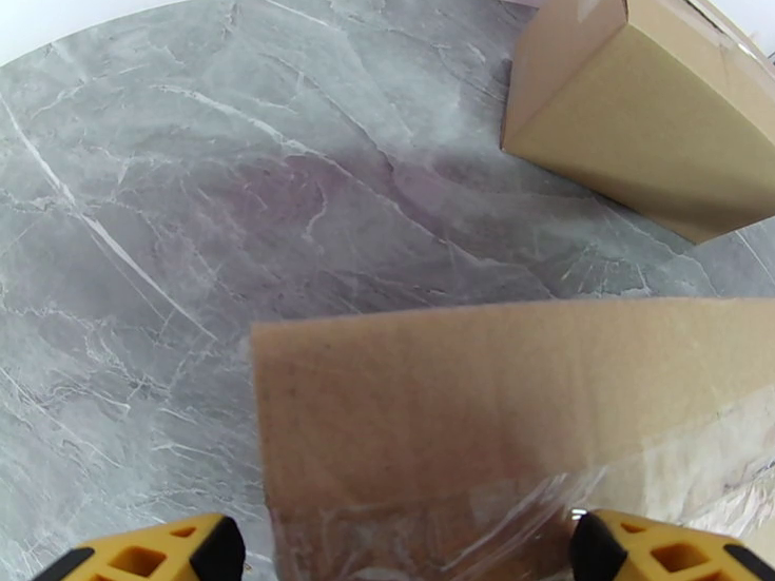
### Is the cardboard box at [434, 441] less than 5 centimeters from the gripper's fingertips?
yes

